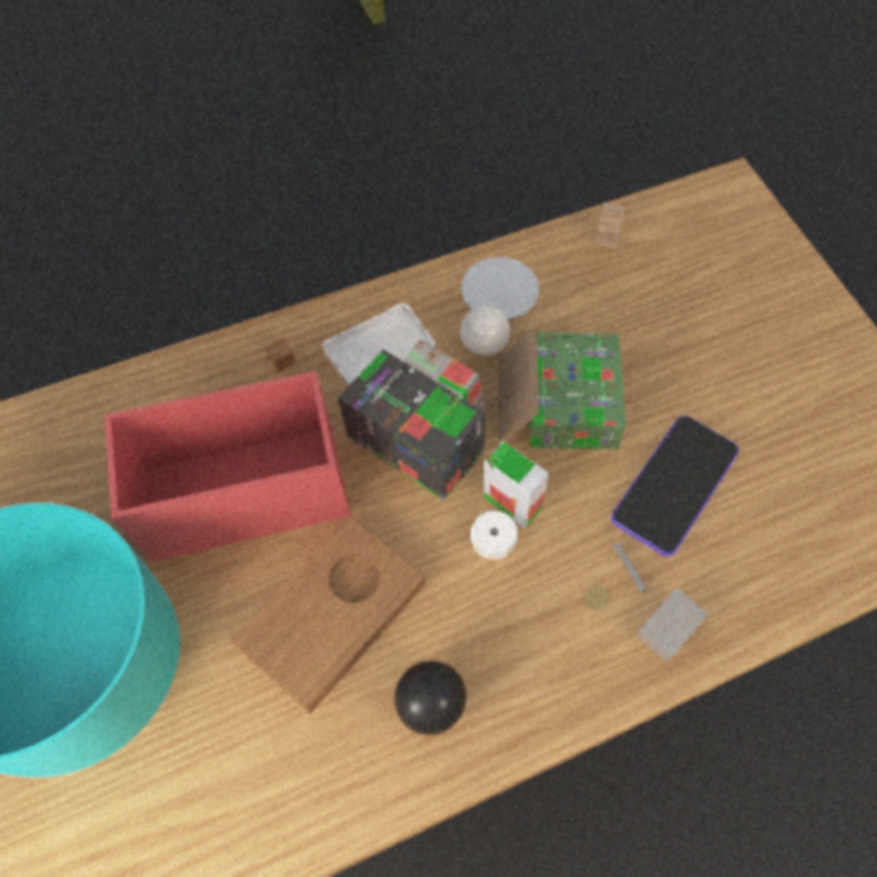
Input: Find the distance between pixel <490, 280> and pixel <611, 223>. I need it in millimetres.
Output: 162 mm.
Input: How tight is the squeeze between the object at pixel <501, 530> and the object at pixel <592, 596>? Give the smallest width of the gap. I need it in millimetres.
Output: 86 mm.
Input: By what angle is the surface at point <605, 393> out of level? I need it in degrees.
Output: 0 deg.
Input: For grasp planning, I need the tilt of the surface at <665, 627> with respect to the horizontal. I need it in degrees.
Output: 0 deg.
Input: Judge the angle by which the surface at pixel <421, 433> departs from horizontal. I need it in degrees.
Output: 0 deg.
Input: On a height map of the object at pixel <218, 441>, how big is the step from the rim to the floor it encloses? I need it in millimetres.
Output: 108 mm.
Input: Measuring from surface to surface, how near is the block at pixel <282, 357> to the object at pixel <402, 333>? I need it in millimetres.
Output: 34 mm.
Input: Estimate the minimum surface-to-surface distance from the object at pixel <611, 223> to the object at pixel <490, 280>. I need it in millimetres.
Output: 93 mm.
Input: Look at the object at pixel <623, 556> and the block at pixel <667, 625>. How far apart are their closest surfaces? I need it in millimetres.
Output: 22 mm.
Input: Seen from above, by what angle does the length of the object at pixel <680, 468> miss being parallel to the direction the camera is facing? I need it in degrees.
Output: 41 deg.
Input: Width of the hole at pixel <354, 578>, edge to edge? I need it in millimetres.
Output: 51 mm.
